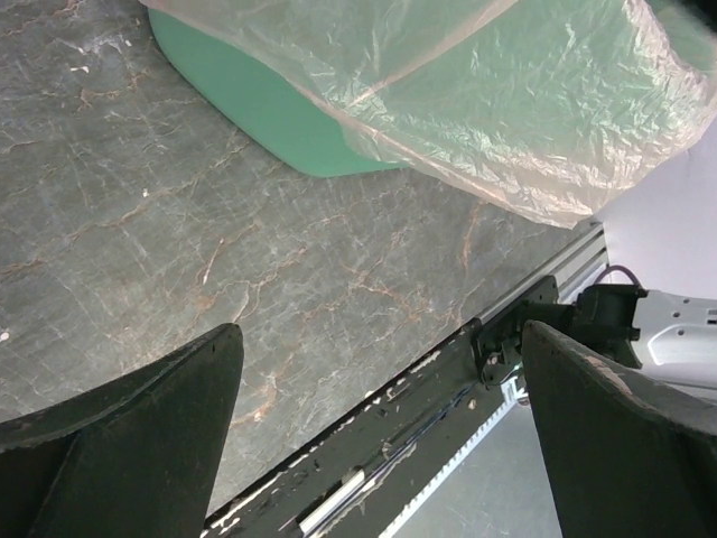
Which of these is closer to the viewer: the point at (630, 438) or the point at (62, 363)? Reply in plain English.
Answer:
Of the point at (630, 438) and the point at (62, 363), nearest the camera position is the point at (630, 438).
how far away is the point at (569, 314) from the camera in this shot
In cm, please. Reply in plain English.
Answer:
As far as I can tell, the point at (569, 314) is 52.9cm from the camera.
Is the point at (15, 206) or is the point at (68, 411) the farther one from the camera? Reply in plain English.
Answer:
Between the point at (15, 206) and the point at (68, 411), the more distant from the lens is the point at (15, 206).
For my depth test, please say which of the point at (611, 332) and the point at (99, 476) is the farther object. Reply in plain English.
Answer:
Of the point at (611, 332) and the point at (99, 476), the camera is farther from the point at (611, 332).
